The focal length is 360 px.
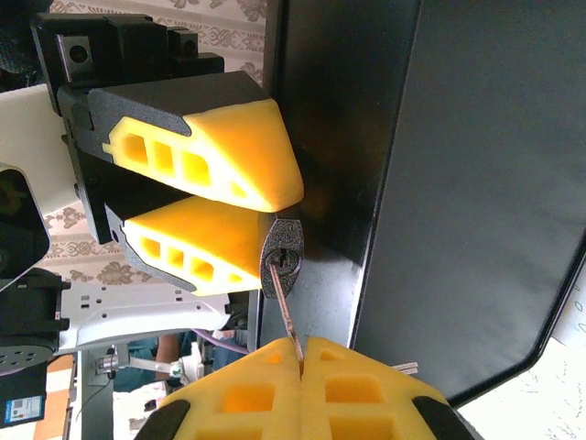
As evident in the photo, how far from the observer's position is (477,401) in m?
0.305

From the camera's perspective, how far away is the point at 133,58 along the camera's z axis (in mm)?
135

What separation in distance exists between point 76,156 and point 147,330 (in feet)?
1.145

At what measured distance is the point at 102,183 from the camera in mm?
143

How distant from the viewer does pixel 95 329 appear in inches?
15.52

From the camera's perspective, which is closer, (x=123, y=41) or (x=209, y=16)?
(x=123, y=41)

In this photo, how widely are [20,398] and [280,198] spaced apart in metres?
1.036

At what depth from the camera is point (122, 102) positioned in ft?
0.351

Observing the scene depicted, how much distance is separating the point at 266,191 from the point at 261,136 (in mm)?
19

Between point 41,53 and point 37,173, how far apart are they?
0.140 ft

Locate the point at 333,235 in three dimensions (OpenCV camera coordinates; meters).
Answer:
(0.013, 0.005, 0.121)

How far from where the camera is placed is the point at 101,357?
0.990 meters

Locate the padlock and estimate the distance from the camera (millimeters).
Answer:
(291, 240), 106 millimeters

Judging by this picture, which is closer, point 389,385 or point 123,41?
point 389,385

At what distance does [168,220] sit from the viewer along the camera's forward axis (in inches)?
5.51

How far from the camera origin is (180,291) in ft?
1.524

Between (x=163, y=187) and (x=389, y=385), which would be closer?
(x=389, y=385)

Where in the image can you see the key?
[285, 312]

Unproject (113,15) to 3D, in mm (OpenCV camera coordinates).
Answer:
(-71, -79, 137)
